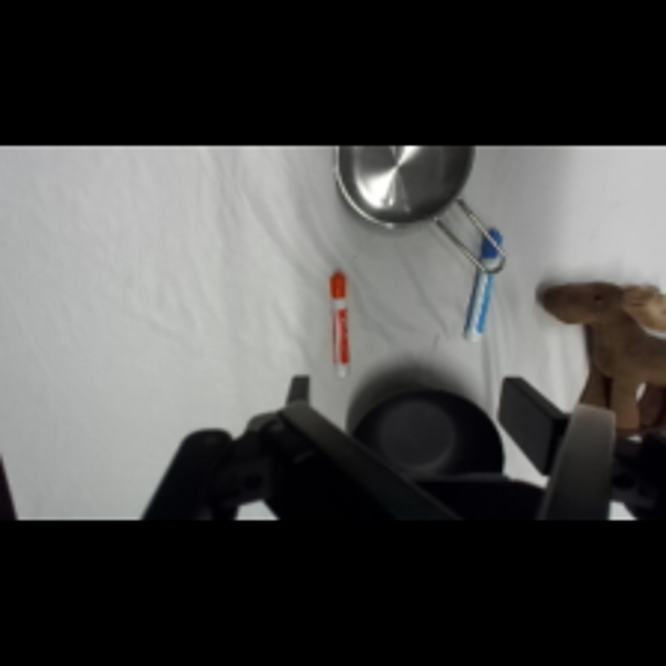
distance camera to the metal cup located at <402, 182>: 38.9 centimeters
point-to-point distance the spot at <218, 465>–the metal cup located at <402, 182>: 37.2 centimeters
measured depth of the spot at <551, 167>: 38.3 centimeters
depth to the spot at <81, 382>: 47.8 centimeters
